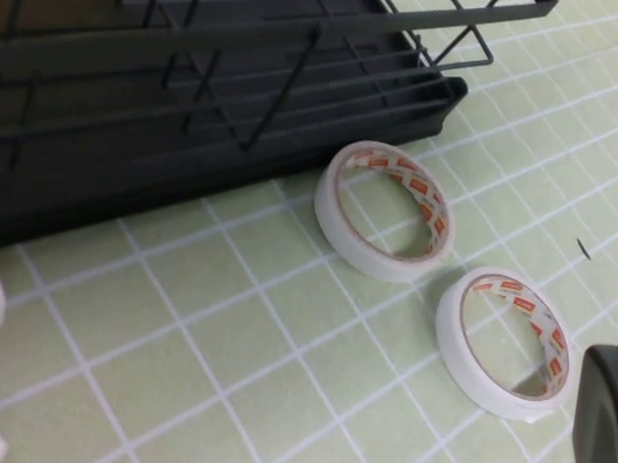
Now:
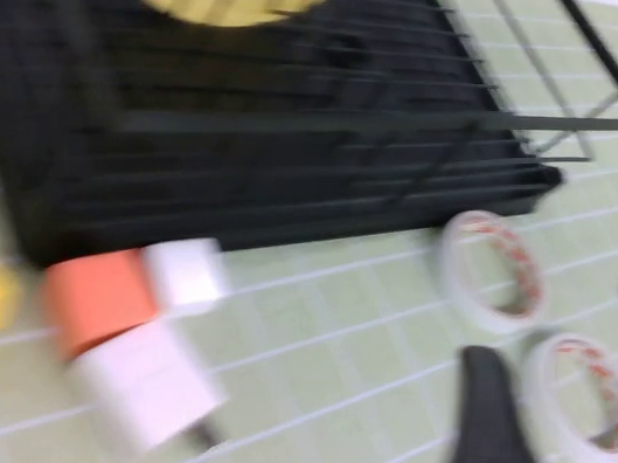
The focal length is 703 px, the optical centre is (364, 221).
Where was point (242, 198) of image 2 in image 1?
[30, 168]
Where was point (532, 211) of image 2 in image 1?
[437, 132]
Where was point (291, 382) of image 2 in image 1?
[127, 390]
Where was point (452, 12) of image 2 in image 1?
out of view
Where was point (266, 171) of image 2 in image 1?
[66, 129]
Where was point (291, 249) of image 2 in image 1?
[121, 222]
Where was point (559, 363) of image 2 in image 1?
[475, 304]
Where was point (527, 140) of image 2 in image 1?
[425, 50]
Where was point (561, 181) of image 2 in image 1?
[467, 93]
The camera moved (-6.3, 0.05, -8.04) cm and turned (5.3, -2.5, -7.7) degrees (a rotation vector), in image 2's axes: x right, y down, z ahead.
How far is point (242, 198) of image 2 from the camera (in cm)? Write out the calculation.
Same point in image 1: (30, 168)
Lens distortion: small
Corrected for the turn = (30, 168) rotated by (-5.3, 2.5, 7.7) degrees = (74, 192)
Shift in x = 74 - 242 = -168 px
Pixels from centre = 74 - 364 = -290 px
Depth = (focal length · move right - pixels from centre · move ahead) / shift = (703 · (-6.3) - (-290) · (-8.04)) / (-168) = (-4428.9 - 2331.6) / (-168) = -6760.5 / (-168) = 40.2 cm
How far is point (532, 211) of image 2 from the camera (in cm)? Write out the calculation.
Same point in image 1: (437, 132)
Lens distortion: small
Corrected for the turn = (437, 132) rotated by (-5.3, 2.5, 7.7) degrees = (474, 210)
Shift in x = 474 - 532 = -58 px
Pixels from centre = 474 - 364 = 110 px
Depth = (focal length · move right - pixels from centre · move ahead) / shift = (703 · (-6.3) - 110 · (-8.04)) / (-58) = (-4428.9 - (-884.4)) / (-58) = -3544.5 / (-58) = 61.1 cm
